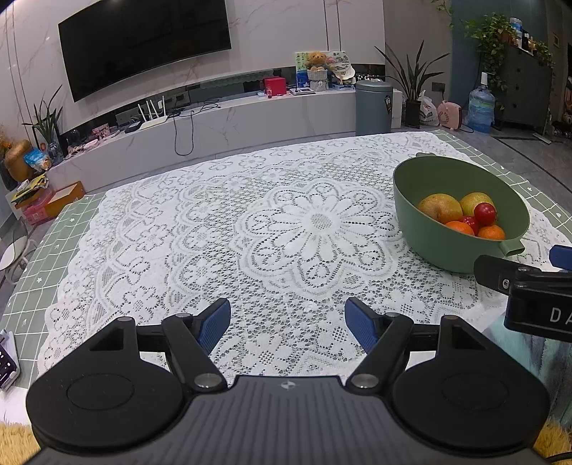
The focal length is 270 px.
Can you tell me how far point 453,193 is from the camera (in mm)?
367

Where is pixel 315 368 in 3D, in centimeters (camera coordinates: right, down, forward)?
(2.7, 12.4, 22.3)

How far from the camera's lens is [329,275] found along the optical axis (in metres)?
0.31

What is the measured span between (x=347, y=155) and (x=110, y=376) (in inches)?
22.91

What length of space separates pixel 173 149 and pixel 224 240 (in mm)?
1542

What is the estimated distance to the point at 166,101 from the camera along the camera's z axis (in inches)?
63.94

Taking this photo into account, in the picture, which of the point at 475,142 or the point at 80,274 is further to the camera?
the point at 475,142

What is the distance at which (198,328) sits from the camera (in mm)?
99

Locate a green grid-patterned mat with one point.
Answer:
(53, 236)

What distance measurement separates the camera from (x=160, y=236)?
1.327 feet

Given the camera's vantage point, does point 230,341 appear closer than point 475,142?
Yes

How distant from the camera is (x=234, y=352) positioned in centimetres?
24.2

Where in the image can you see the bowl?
(429, 236)

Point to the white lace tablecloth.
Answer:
[222, 229]

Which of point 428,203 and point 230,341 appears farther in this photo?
point 428,203

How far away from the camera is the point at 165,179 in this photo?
57.4cm

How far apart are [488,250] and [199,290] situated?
1.089 feet

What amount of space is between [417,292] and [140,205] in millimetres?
518

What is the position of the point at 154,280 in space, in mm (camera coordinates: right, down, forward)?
(-179, 64, 330)

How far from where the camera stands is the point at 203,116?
5.123 feet
